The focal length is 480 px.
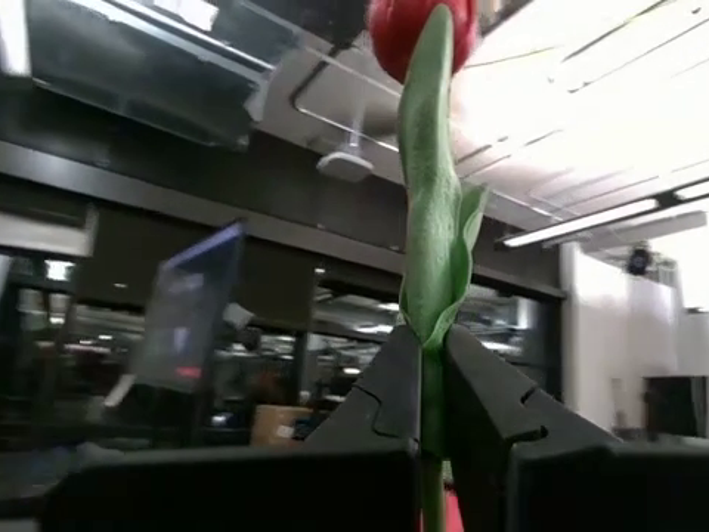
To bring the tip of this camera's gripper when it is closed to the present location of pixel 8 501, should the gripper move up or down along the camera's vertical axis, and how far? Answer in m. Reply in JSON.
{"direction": "down", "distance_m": 0.315}

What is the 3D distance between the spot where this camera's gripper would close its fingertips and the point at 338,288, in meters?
3.771

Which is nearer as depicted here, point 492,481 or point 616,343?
point 492,481

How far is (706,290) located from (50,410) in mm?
5553

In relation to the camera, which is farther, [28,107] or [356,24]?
[28,107]

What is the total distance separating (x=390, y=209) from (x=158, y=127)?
1.895m

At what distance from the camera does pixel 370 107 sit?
11.184 feet

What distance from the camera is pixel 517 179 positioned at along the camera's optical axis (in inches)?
160.56

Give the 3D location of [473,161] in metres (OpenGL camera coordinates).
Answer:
(0.996, 0.867, -3.917)

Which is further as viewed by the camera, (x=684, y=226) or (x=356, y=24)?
(x=684, y=226)

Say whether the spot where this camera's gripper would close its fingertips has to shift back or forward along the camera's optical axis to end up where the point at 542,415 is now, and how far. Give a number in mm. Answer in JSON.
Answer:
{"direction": "back", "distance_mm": 44}

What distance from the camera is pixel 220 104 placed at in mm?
2819

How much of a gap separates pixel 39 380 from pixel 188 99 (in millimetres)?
1819

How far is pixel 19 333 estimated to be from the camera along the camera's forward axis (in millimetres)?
2879

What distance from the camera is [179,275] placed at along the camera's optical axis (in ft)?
3.653

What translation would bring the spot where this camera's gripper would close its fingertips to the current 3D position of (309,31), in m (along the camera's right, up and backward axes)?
(-0.219, 1.075, -2.070)

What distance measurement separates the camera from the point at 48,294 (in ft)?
9.755

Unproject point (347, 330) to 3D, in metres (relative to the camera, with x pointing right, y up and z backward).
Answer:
(-0.043, -0.512, -3.844)

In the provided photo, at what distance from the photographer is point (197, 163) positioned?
3.462 m

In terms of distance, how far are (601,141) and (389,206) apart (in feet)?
5.720

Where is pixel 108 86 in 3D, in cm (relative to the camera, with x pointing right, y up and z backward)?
(-134.5, 98.7, -274.1)

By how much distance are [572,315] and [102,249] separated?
13.962 feet

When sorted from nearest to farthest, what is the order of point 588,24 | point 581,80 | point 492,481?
point 492,481, point 588,24, point 581,80

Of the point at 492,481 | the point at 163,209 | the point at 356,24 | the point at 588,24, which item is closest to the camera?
the point at 492,481

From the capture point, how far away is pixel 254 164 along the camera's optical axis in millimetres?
3652

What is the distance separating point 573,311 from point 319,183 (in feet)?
9.733

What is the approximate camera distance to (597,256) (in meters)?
5.030
